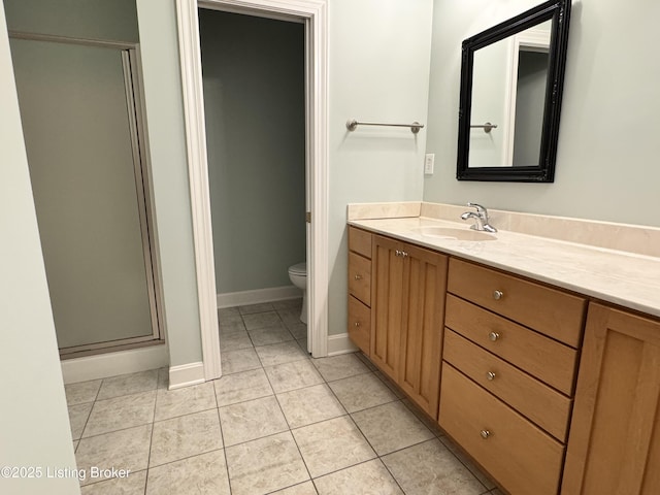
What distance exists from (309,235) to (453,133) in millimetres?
1029

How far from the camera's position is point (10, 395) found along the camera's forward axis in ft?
2.23

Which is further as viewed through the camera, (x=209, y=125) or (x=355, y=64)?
(x=209, y=125)

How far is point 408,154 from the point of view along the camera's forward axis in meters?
2.25

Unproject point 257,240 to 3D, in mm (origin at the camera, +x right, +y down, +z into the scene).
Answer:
(-653, -60, 3195)

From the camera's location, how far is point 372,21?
2.01m

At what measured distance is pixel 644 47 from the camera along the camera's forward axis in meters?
1.20

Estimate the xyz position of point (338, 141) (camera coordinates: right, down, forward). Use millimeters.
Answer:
(51, -617, 2074)

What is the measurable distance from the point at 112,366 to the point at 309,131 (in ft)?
5.81

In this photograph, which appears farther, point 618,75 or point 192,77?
point 192,77

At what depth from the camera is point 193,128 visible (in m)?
1.74

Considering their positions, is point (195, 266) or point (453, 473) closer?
point (453, 473)

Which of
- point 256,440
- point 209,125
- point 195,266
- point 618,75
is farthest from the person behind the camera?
point 209,125

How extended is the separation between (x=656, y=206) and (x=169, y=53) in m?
2.05

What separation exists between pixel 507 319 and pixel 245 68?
274 centimetres

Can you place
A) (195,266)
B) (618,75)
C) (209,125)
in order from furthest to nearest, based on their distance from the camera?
(209,125), (195,266), (618,75)

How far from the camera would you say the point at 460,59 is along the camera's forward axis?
1.97 meters

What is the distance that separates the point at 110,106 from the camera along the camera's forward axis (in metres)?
1.90

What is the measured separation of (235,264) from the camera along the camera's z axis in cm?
315

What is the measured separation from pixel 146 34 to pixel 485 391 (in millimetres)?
2026

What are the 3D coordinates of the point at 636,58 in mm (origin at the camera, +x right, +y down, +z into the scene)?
(1055, -651, 1223)

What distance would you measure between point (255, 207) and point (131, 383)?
1.65m

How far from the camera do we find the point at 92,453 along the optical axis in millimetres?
1484
